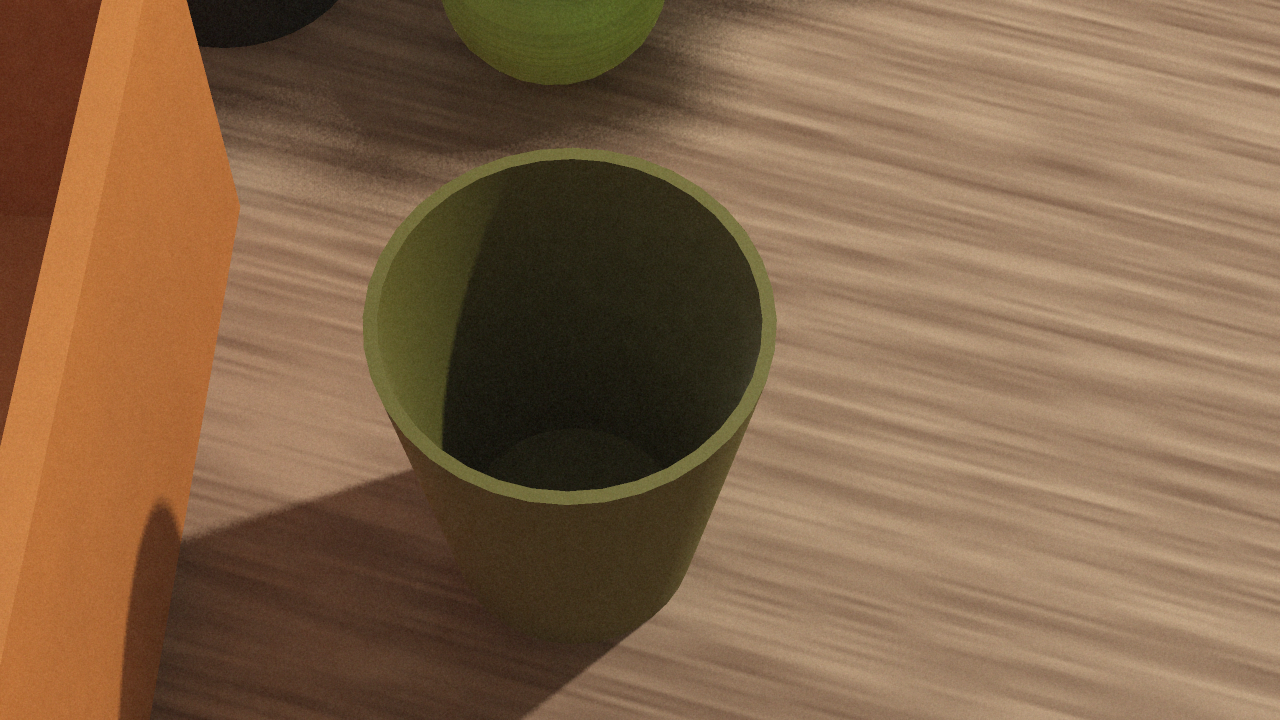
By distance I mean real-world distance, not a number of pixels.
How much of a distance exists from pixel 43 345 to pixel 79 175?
41 millimetres

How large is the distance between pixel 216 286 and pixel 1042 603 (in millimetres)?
227

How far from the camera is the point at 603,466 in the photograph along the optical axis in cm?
54.3

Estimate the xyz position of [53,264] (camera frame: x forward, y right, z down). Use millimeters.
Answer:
(433, -119, -19)

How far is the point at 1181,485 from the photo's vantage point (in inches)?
21.55

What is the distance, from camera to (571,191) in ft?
1.56

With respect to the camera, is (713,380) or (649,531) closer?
(649,531)

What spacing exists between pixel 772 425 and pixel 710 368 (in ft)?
0.22

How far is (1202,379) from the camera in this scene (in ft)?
1.85

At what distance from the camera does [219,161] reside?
554mm

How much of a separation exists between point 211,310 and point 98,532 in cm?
11.2

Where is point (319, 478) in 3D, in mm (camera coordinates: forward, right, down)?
(544, -81, 30)

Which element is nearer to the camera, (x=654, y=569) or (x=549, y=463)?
(x=654, y=569)

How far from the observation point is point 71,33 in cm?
50.6

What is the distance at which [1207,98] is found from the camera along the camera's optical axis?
0.61m

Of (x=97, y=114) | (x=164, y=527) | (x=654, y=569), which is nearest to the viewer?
(x=97, y=114)

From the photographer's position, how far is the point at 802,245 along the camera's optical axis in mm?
581

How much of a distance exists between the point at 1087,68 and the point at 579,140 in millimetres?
147

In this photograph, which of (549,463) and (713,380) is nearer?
(713,380)

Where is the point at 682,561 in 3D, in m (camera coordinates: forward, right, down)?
(0.500, 0.010, 0.047)

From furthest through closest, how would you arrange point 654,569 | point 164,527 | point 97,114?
point 164,527 > point 654,569 > point 97,114

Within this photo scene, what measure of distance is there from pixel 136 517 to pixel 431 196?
0.338 feet

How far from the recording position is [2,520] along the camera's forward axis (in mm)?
405
